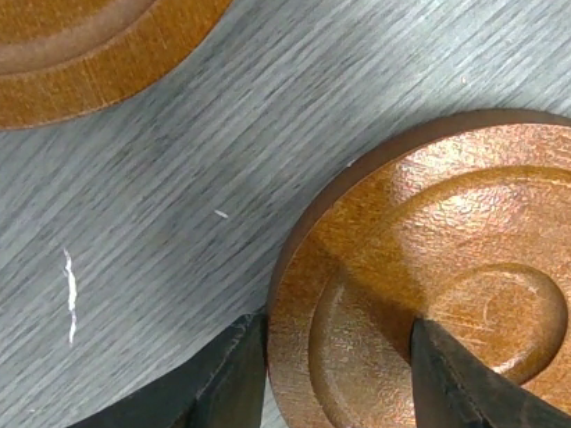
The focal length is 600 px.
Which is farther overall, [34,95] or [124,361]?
[124,361]

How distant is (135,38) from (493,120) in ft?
0.24

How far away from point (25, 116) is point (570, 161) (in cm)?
11.0

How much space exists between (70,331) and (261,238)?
0.05 meters

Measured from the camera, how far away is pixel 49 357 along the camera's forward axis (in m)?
0.15

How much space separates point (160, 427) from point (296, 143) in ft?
0.24

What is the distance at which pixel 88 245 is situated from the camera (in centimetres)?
14.1

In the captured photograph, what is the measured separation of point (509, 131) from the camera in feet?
0.41

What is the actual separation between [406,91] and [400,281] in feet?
0.14

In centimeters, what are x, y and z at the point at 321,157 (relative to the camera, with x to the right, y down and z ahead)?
(0.8, -1.2, 13.4)

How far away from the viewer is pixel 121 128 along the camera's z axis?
0.429 ft

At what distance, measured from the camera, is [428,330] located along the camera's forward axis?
0.13 m

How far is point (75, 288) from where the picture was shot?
145mm

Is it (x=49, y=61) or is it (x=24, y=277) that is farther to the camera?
(x=24, y=277)

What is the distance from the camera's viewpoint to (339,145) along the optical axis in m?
0.13

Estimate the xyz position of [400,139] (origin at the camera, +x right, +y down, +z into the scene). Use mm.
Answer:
(25, -16, 131)

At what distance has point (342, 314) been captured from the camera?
139 mm

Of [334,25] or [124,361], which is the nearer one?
[334,25]

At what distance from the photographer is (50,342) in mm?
150

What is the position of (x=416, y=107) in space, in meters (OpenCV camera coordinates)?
(0.029, -0.023, 0.130)
